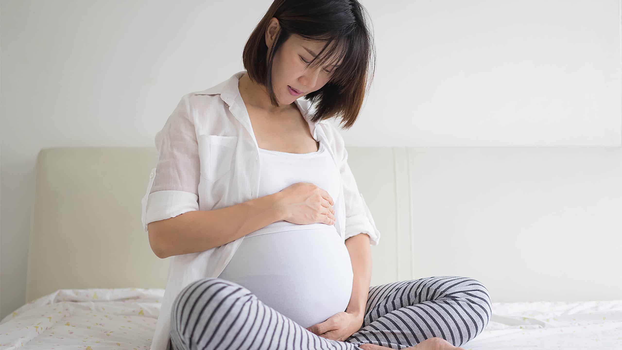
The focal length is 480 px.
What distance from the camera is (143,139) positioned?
1.68 meters

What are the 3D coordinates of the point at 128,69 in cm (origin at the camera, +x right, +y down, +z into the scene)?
(-64, -37, 168)

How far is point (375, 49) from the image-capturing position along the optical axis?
1.08m

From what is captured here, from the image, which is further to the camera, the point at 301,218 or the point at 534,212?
the point at 534,212

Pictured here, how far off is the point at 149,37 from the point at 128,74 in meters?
0.15

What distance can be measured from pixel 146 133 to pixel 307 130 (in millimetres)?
798

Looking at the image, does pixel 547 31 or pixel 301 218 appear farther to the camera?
pixel 547 31

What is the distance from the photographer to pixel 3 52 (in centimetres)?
165

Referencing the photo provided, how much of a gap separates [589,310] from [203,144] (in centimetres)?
117

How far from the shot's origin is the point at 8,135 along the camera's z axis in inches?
64.9

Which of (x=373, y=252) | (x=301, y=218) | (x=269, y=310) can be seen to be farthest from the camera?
(x=373, y=252)

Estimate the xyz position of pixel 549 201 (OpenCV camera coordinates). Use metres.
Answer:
(0.77, 0.08, 1.54)

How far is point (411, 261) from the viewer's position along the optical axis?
1.54 metres

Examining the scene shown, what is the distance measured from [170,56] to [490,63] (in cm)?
114

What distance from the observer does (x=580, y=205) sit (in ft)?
5.06

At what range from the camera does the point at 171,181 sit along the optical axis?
867 mm

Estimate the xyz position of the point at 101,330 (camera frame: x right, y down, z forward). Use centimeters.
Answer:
(-50, 37, 116)

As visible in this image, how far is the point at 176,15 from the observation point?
1693 millimetres

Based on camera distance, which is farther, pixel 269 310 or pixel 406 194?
pixel 406 194

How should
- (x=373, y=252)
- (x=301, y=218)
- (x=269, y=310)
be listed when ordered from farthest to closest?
(x=373, y=252)
(x=301, y=218)
(x=269, y=310)

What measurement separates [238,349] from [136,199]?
1006 mm

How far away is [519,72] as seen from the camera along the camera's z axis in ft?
5.70

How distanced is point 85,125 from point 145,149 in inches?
10.2
